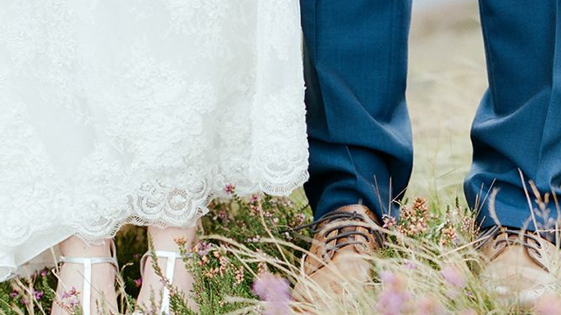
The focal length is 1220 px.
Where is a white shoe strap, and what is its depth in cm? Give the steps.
Location: (166, 274)
Opposite edges: (163, 251), (167, 314)
Size in pixels = sqrt((167 - 163)^2 + (314 - 251)^2) = 63 px
True size ≈ 8.7 cm
Depth = focal length * true size / size in pixels = 1220 * 8.7 / 63 = 168.5 cm
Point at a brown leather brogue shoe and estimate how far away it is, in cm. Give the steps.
Location: (339, 253)
Opposite edges: (306, 301), (368, 209)
Size in pixels = sqrt((368 - 306)^2 + (301 - 209)^2) = 111 px
True size ≈ 15.5 cm
Depth = focal length * true size / size in pixels = 1220 * 15.5 / 111 = 170.4 cm
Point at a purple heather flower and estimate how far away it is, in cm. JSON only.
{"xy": [274, 297], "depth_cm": 134.2}
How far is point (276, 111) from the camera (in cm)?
161.5
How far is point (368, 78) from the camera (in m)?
1.786
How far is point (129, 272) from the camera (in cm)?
190.0
